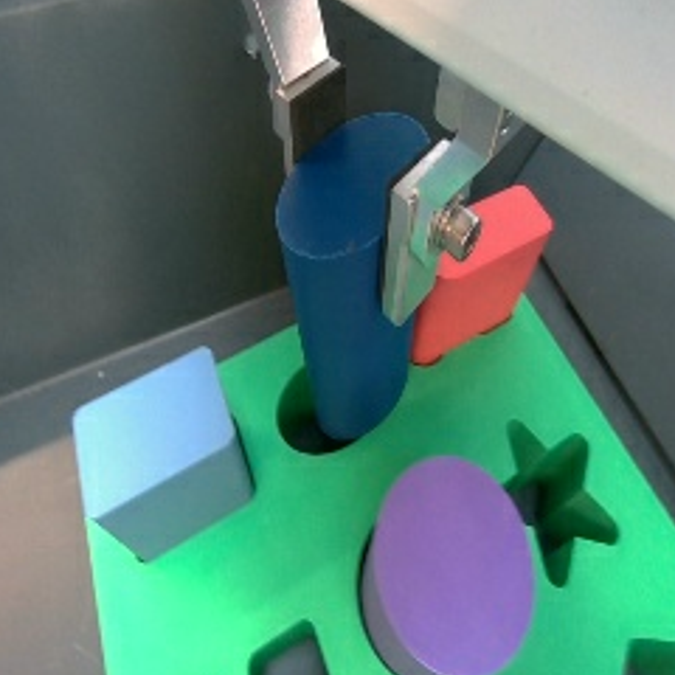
So is the point at (71, 597) further from the camera than 400 millimeters, would you say? Write 1 for yes and 0 for no.
0
For the point at (547, 524) and the point at (414, 622), whose distance to the camera is larger? Reply in plain English.
When the point at (547, 524) and the point at (414, 622) are compared by camera distance, the farther is the point at (547, 524).
Tell me the distance from the viewpoint to the point at (490, 651). Reply in plain English.
In this image, the depth of the point at (490, 651) is roughly 126 millimeters.
